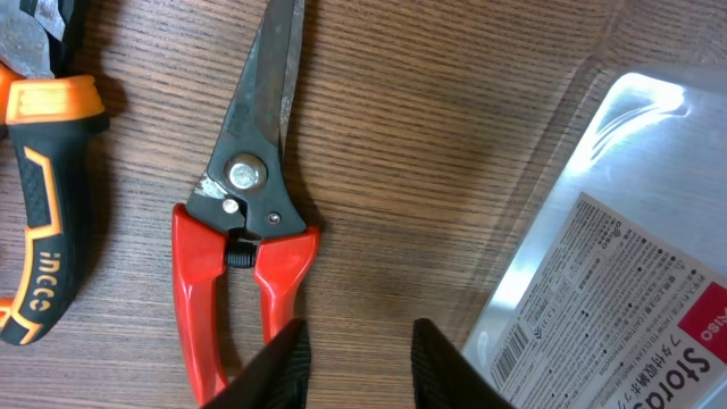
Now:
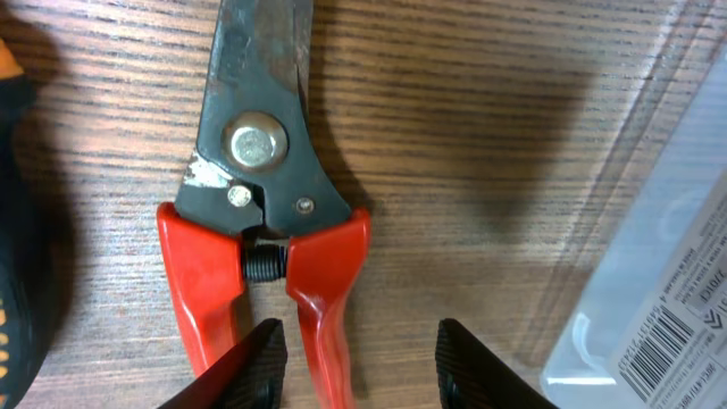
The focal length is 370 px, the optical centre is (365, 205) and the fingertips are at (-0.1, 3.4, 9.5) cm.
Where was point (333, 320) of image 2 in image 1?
[285, 302]
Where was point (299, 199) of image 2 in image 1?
[270, 213]
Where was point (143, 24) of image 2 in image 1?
[185, 87]
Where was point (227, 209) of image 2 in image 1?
[221, 214]
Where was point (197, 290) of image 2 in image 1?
[191, 269]
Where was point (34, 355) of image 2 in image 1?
[68, 298]
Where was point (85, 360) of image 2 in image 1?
[96, 312]
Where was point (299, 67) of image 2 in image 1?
[280, 129]
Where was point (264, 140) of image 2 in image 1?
[251, 172]
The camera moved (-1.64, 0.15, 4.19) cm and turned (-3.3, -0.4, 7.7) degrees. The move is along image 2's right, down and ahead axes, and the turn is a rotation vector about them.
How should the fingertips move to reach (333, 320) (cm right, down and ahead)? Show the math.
Same point in image 1: (285, 302)
Lens distortion: small
Corrected for the turn = (285, 302) rotated by (3.3, 0.4, -7.7) degrees = (301, 289)
Disparity in x = 301 − 333 = -32 px
Pixels from centre = 301 − 365 = -64 px
Depth = (focal length × move right − pixels from centre × move ahead) / disparity = (370 × (-1.64) − (-64) × 4.19) / (-32) = (-606.8 − (-268.16)) / (-32) = -338.64 / (-32) = 10.6 cm
Right of the camera = (x − centre x) × depth / focal length = (333 − 365) × 10.6 / 370 = -0.9 cm
Down from the camera = (y − centre y) × depth / focal length = (320 − 205) × 10.6 / 370 = 3.3 cm
Offset = (right, down, depth) − fingertips = (-0.9, 3.3, 10.6) − (-0.1, 3.4, 9.5) = (-0.8, -0.1, 1.1) cm
Would the fingertips close on that exact spot? maybe
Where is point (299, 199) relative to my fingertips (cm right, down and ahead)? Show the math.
Same point in image 1: (270, 213)
Lens distortion: small
Corrected for the turn = (270, 213) rotated by (3.3, 0.4, -7.7) degrees = (273, 204)
Disparity in x = 273 − 299 = -26 px
Pixels from centre = 273 − 365 = -92 px
Depth = (focal length × move right − pixels from centre × move ahead) / disparity = (370 × (-1.64) − (-92) × 4.19) / (-26) = (-606.8 − (-385.48)) / (-26) = -221.32 / (-26) = 8.5 cm
Right of the camera = (x − centre x) × depth / focal length = (299 − 365) × 8.5 / 370 = -1.5 cm
Down from the camera = (y − centre y) × depth / focal length = (199 − 205) × 8.5 / 370 = -0.1 cm
Offset = (right, down, depth) − fingertips = (-1.5, -0.1, 8.5) − (-0.1, 3.4, 9.5) = (-1.4, -3.5, -1.0) cm
Would the fingertips close on that exact spot? no
